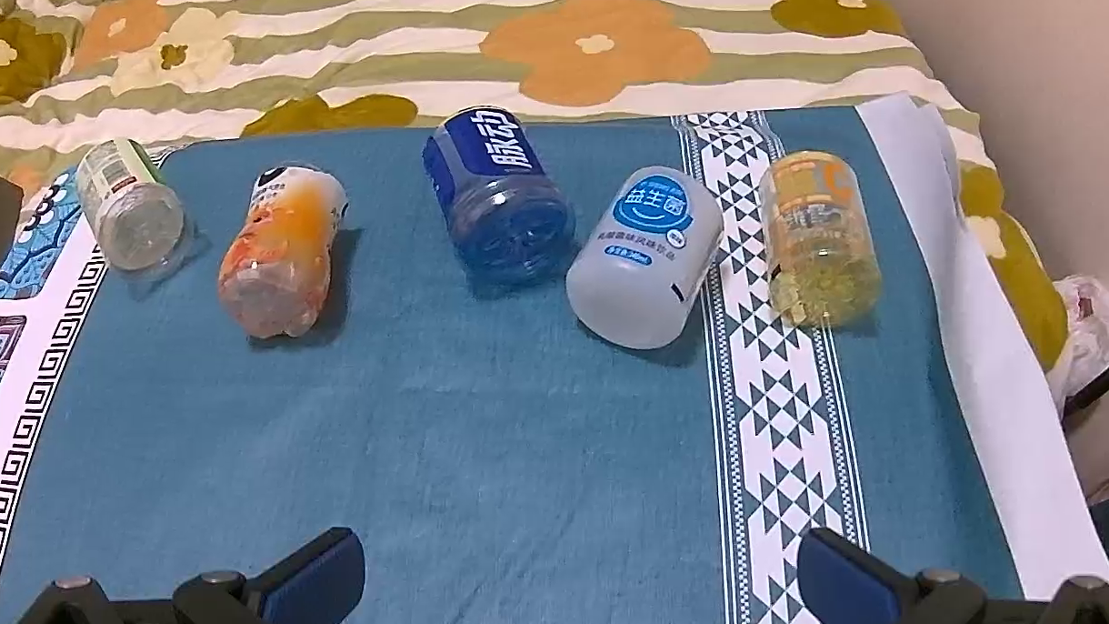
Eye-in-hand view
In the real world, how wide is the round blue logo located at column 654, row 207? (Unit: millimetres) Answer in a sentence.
A gripper closing on the round blue logo located at column 654, row 207 needs an opening of about 35mm.
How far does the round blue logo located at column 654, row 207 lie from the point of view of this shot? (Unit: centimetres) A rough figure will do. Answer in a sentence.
Measured from the camera, the round blue logo located at column 654, row 207 is 31cm away.
